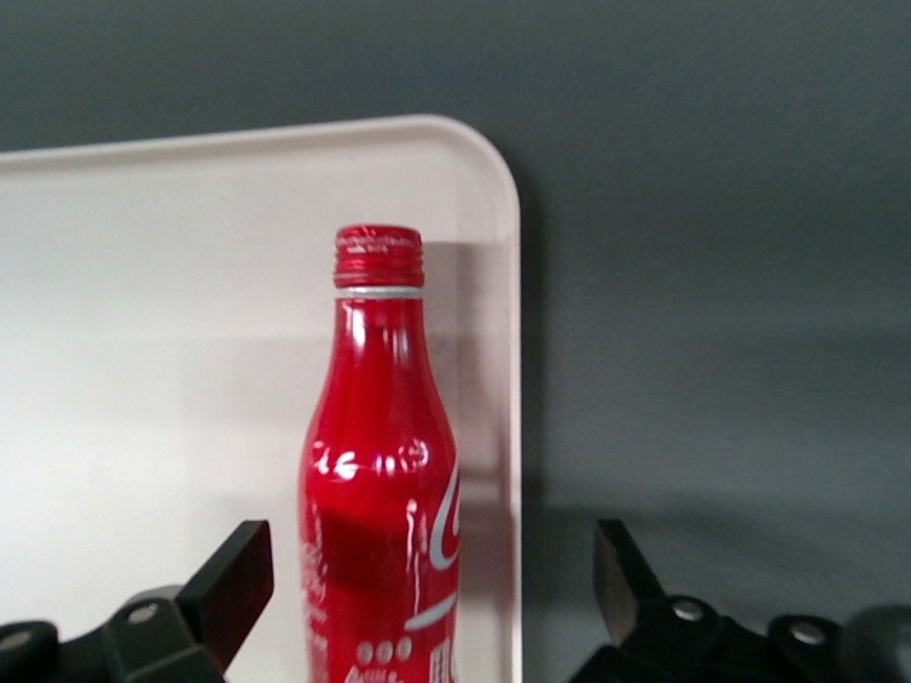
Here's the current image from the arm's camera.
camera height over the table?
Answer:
7.8 inches
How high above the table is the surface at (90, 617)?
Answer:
0.0 inches
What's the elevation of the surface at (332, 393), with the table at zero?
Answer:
1.8 inches
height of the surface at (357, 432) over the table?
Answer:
2.1 inches
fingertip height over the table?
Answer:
2.1 inches
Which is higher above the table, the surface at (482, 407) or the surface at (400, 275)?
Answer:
The surface at (400, 275)
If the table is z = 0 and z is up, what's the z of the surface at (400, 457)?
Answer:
2.0 inches
